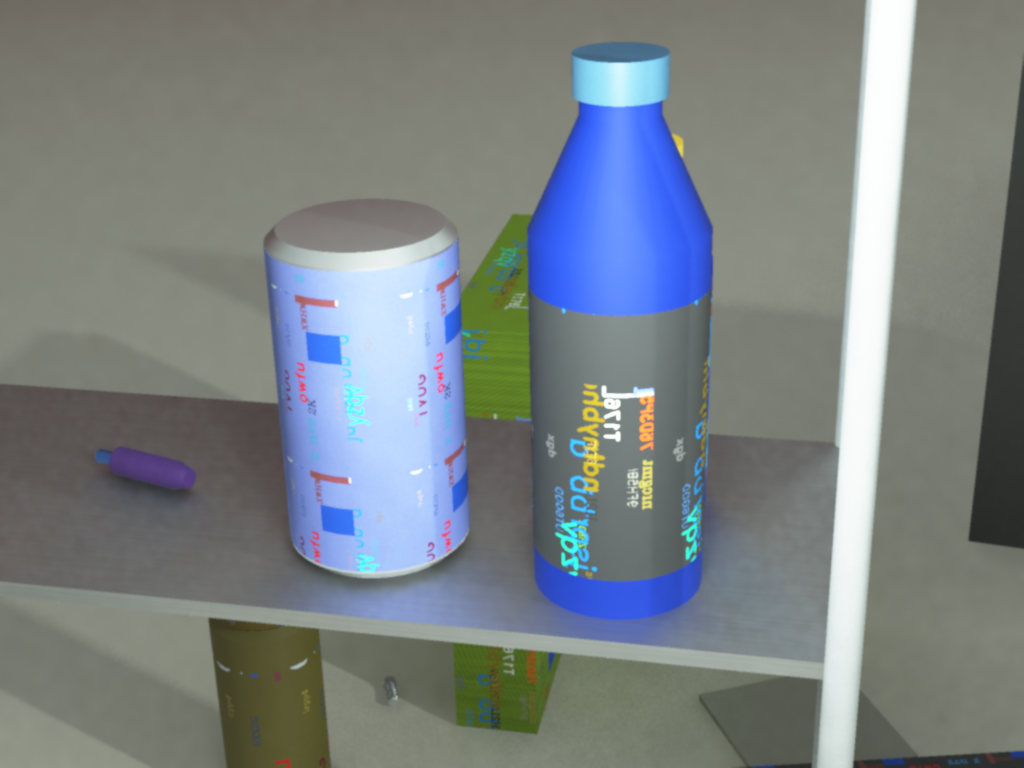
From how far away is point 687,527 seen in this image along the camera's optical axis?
513 mm

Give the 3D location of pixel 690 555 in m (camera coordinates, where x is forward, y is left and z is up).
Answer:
(0.520, -0.060, -0.058)

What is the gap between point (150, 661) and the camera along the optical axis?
41.57 inches

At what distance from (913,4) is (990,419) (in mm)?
637

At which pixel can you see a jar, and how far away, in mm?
(270, 694), 866 mm

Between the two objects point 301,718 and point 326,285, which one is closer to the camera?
point 326,285

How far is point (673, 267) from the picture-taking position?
0.470 metres

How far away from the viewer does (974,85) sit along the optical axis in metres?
2.494

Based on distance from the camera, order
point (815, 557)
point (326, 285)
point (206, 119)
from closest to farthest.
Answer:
point (326, 285) → point (815, 557) → point (206, 119)

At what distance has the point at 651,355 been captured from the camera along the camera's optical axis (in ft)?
1.570

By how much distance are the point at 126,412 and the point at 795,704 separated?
0.508 m

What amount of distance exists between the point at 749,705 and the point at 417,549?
0.507 m

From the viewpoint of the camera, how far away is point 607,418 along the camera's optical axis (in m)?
0.487

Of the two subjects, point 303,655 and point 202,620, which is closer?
point 303,655

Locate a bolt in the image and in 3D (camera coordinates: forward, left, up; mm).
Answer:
[390, 689], at (1007, 80, -200)

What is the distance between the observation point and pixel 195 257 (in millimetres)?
1817

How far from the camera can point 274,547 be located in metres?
0.566

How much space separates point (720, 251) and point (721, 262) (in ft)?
0.124

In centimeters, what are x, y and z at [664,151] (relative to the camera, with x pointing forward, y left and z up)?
(46.9, -4.7, 7.1)
